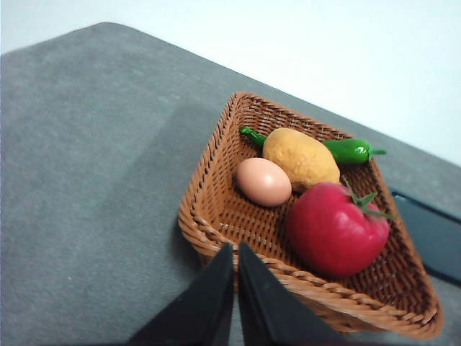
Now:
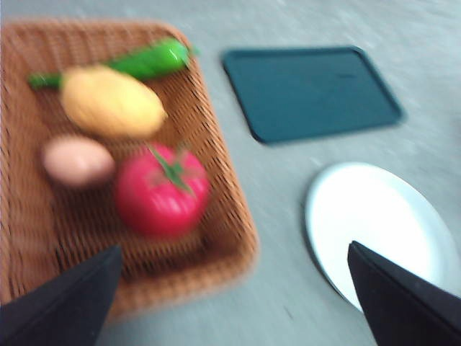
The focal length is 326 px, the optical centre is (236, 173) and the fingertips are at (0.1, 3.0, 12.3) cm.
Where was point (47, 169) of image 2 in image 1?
[236, 175]
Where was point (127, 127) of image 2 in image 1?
[310, 173]
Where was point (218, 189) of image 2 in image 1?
[389, 251]
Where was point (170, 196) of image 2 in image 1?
[357, 217]
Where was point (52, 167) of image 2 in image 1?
[241, 174]
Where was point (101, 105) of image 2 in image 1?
[298, 148]
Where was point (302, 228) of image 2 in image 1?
out of view
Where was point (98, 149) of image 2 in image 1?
[284, 175]
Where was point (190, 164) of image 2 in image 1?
[374, 209]
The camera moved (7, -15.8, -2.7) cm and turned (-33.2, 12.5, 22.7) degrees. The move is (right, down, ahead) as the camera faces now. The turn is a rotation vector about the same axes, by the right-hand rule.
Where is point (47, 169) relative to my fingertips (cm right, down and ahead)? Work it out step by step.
Same point in image 1: (236, 175)
Lens distortion: small
Without the rotation = (236, 175) rotated by (33.2, -12.5, -22.7) degrees = (114, -19)
Shift in y = -19 - 169 = -188 px
Pixels from centre = -19 - 173 = -192 px
Depth = (focal length * move down - pixels from centre * move ahead) / shift = (326 * (-15.8) - (-192) * (-2.7)) / (-188) = (-5150.8 - 518.4) / (-188) = -5669.2 / (-188) = 30.2 cm
Right of the camera ≈ -17.3 cm
Down from the camera ≈ -0.4 cm
From the fingertips = (right, down, depth) - fingertips = (-17.3, -0.4, 30.2) - (0.1, 3.0, 12.3) = (-17.4, -3.4, 17.9) cm
Between the fingers? no
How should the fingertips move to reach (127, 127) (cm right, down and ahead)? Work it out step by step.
Same point in image 1: (310, 173)
Lens distortion: small
Without the rotation = (310, 173) rotated by (33.2, -12.5, -22.7) degrees = (196, -54)
Shift in y = -54 - 127 = -181 px
Pixels from centre = -54 - 173 = -227 px
Depth = (focal length * move down - pixels from centre * move ahead) / shift = (326 * (-15.8) - (-227) * (-2.7)) / (-181) = (-5150.8 - 612.9) / (-181) = -5763.7 / (-181) = 31.8 cm
Right of the camera = (x - centre x) * depth / focal length = (127 - 236) * 31.8 / 326 = -10.6 cm
Down from the camera = (y - centre y) * depth / focal length = (127 - 173) * 31.8 / 326 = -4.5 cm
From the fingertips = (right, down, depth) - fingertips = (-10.6, -4.5, 31.8) - (0.1, 3.0, 12.3) = (-10.7, -7.5, 19.5) cm
Between the fingers? no
